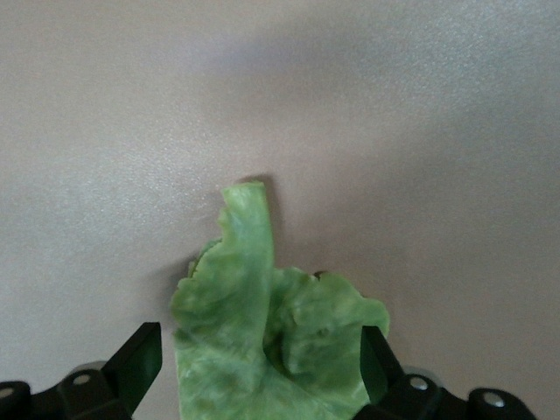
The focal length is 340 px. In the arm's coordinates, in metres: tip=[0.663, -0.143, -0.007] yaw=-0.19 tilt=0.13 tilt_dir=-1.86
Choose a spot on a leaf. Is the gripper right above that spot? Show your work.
Leaf: at (268, 341)
Going straight down, the gripper lands at: (261, 341)
Gap right in the picture ≈ 0.003 m
Gap up in the picture ≈ 0.005 m
Picture right, in the arm's axes = (cos(yaw), sin(yaw)) = (cos(-0.19), sin(-0.19)) = (0.982, -0.189)
Picture up, in the arm's axes = (-sin(yaw), cos(yaw)) = (0.189, 0.982)
Move = gap right × picture right + gap up × picture up = 0.003 × (0.982, -0.189) + 0.005 × (0.189, 0.982) = (0.004, 0.004) m
Target = tip + move = (0.663, -0.143) + (0.004, 0.004) = (0.667, -0.139) m
Distance to move = √(0.004² + 0.004²) = 0.006 m
Lined up (within 0.02 m)? 0.006 < 0.02, so yes
